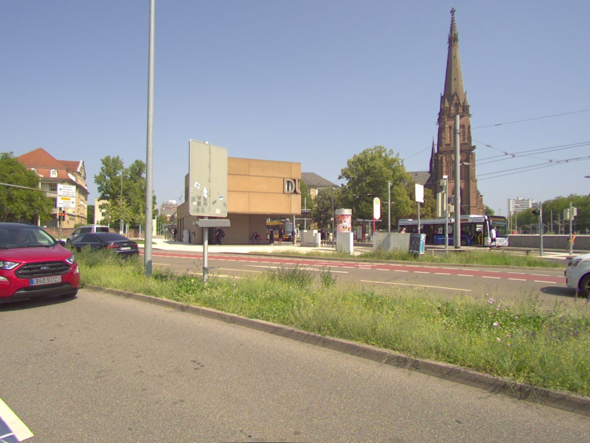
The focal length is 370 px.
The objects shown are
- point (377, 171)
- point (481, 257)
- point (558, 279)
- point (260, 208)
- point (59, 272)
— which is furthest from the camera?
point (377, 171)

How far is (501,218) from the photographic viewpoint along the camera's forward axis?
34307 mm

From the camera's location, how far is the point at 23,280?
21.6ft

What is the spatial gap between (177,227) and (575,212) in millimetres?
42103

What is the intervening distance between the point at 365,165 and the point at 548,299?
73367 mm

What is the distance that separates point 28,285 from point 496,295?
389 inches

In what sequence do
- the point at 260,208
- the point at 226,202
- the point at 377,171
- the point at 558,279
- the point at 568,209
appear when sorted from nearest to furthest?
the point at 226,202
the point at 558,279
the point at 568,209
the point at 260,208
the point at 377,171

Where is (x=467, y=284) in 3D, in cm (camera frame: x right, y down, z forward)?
(464, 166, 1035)

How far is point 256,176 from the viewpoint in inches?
1280

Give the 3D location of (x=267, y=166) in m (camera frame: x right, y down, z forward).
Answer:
(-2.52, -4.81, 32.91)

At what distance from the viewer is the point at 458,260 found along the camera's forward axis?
55.1 ft

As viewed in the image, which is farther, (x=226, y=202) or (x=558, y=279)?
(x=558, y=279)

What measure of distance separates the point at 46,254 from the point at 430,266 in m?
13.5

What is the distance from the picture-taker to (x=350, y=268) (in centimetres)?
1423

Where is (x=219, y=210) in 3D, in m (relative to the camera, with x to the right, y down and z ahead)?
(-1.76, -0.25, 8.45)

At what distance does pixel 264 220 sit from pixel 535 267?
25.5 m

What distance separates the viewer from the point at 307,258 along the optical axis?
63.4 feet

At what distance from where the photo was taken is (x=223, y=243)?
114 feet

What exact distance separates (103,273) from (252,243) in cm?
2702

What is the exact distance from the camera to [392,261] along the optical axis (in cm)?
1655

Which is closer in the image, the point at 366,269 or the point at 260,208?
the point at 366,269

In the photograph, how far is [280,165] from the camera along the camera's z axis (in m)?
33.5

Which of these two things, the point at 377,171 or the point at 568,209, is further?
the point at 377,171
